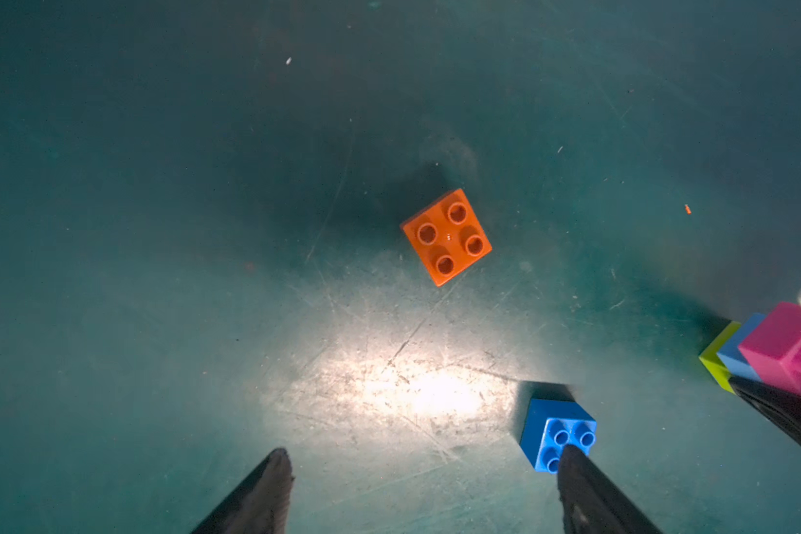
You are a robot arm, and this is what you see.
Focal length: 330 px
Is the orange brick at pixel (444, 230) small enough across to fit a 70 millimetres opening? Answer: yes
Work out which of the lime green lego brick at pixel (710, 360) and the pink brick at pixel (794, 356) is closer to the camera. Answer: pink brick
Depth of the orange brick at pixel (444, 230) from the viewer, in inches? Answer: 5.9
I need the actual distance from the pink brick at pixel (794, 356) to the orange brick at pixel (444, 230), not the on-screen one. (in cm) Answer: 18.0
